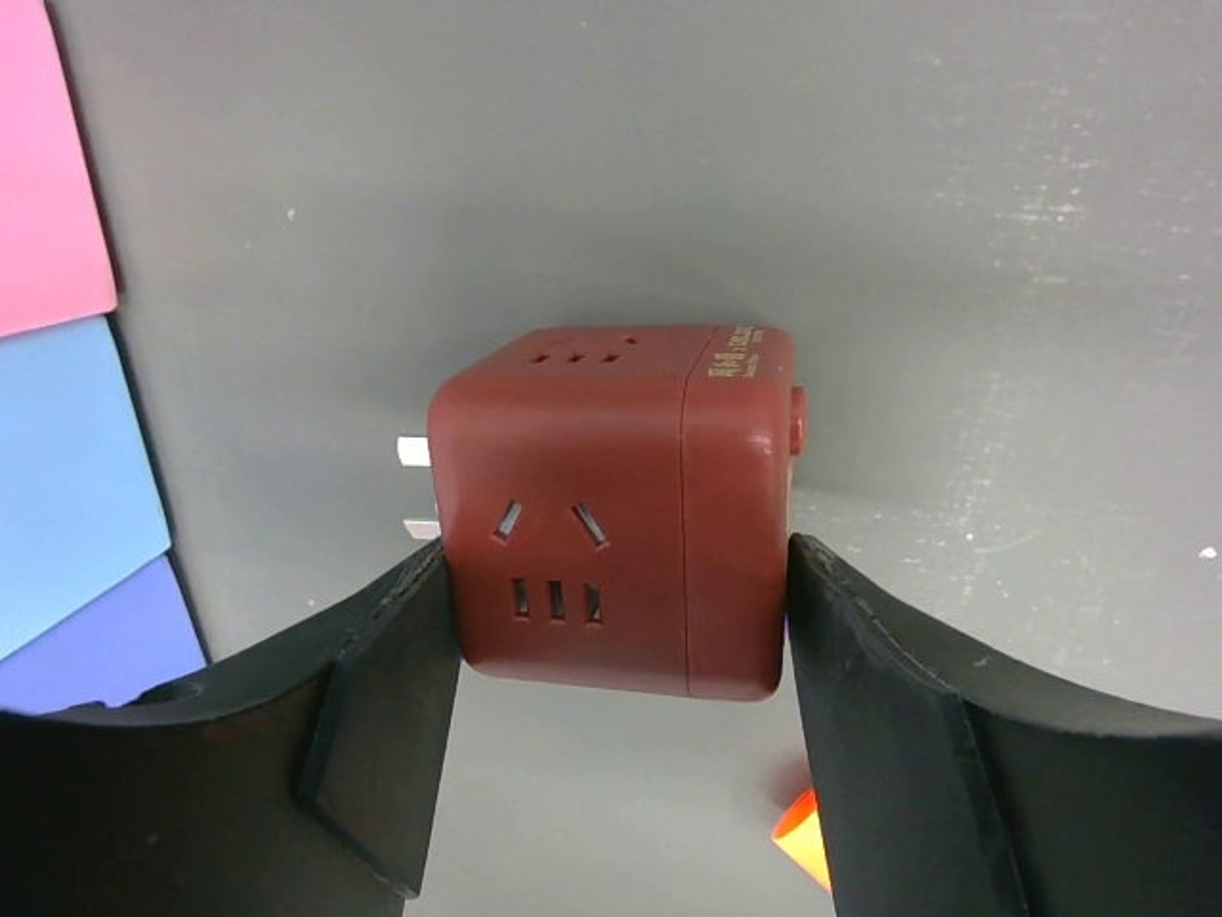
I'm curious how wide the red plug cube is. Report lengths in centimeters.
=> 5.6 cm
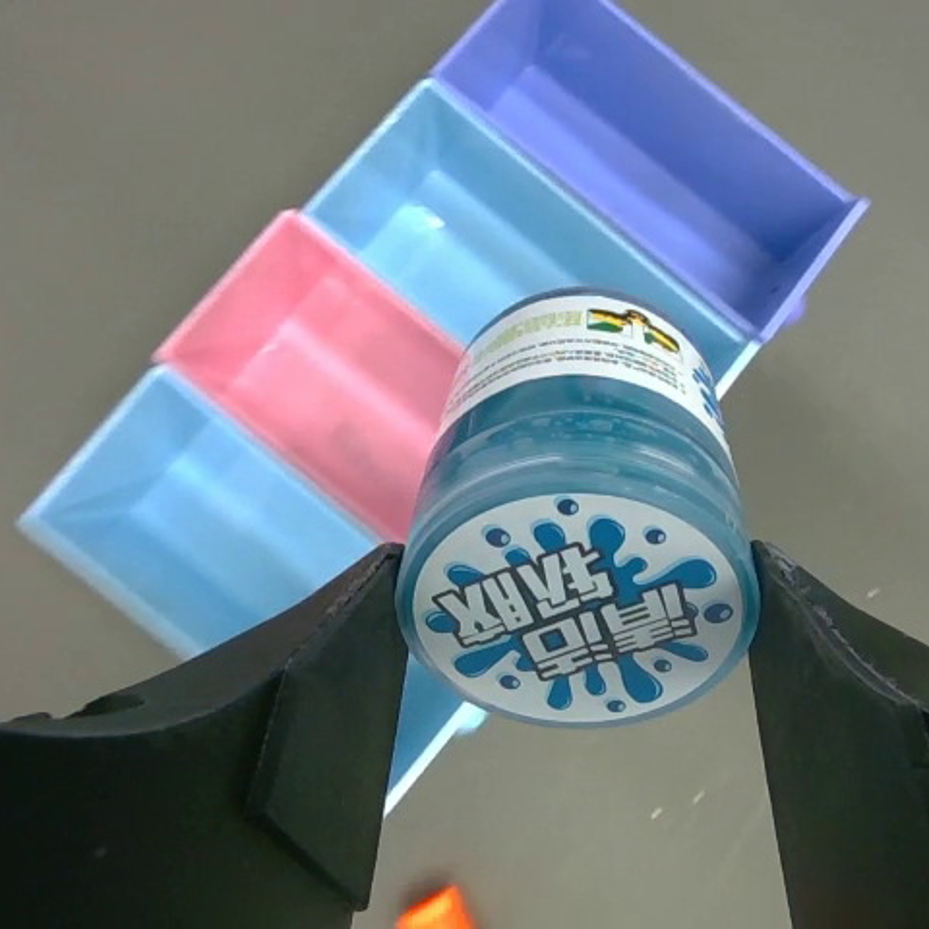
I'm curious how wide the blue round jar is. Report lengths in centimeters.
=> 5.6 cm
